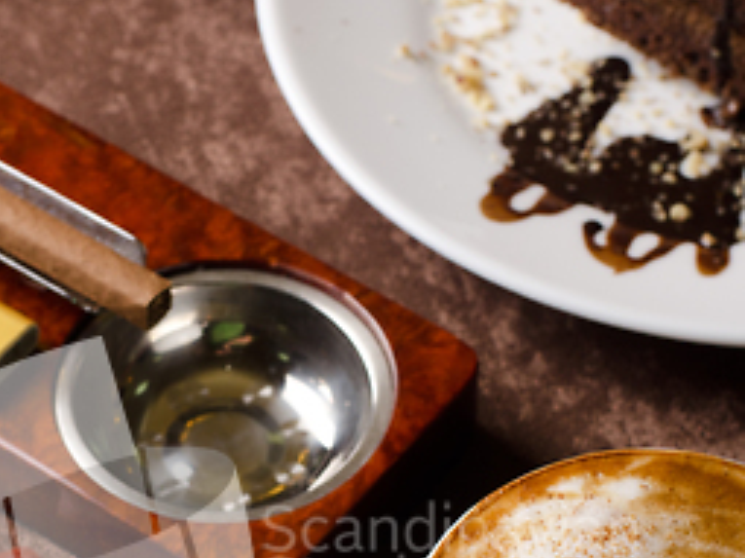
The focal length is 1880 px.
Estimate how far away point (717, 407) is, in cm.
49.1
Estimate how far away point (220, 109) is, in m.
0.570
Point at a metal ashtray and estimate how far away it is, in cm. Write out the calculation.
Location: (232, 395)
Opposite edges: (59, 430), (392, 366)
Apparent size = √((392 − 59)² + (430 − 366)²) = 339 px
Real size ≈ 8.8 cm
Depth = focal length × real size / apparent size = 1880 × 8.8 / 339 = 48.8 cm
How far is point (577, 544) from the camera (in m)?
0.370
